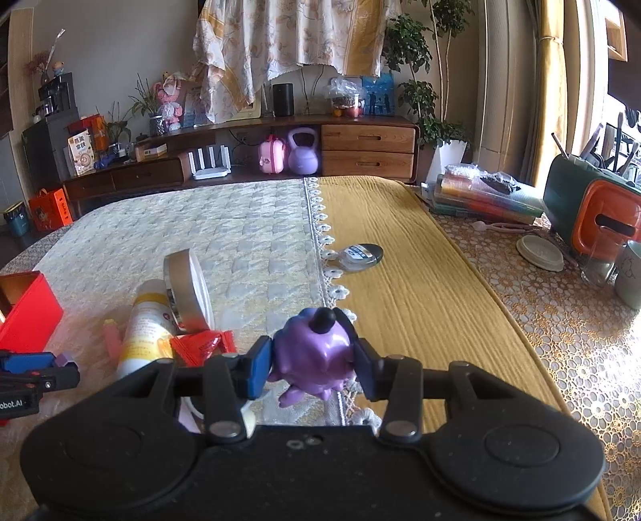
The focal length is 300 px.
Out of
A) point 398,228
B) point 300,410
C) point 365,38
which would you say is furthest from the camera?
point 365,38

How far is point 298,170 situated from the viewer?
5.197 ft

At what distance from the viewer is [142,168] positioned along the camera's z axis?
1579mm

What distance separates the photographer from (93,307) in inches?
11.12

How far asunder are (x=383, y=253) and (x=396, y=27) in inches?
59.15

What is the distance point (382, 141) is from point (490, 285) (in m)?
1.353

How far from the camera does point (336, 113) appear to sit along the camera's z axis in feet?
4.960

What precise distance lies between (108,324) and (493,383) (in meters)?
0.306

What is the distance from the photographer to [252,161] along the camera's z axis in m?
1.817

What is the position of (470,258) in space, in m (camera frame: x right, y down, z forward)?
(0.200, -0.019, 0.346)

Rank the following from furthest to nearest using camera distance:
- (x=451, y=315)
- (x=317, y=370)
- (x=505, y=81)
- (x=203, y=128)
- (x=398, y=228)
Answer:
(x=203, y=128)
(x=505, y=81)
(x=398, y=228)
(x=451, y=315)
(x=317, y=370)

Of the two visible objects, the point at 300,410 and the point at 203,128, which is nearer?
the point at 300,410

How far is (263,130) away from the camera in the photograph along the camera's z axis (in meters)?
1.749

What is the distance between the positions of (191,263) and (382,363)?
0.173 meters

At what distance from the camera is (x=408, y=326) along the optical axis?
255 millimetres

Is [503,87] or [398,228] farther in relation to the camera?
[503,87]

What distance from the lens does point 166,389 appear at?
69 mm

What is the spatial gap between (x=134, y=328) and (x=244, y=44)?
1.778 m

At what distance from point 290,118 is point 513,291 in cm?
159.0

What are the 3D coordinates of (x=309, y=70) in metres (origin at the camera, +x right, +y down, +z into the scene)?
(-0.034, -1.240, 1.521)

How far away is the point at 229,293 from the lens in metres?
0.300

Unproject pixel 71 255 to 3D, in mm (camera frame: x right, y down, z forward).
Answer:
(-417, -30, 387)

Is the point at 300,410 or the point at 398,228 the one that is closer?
the point at 300,410
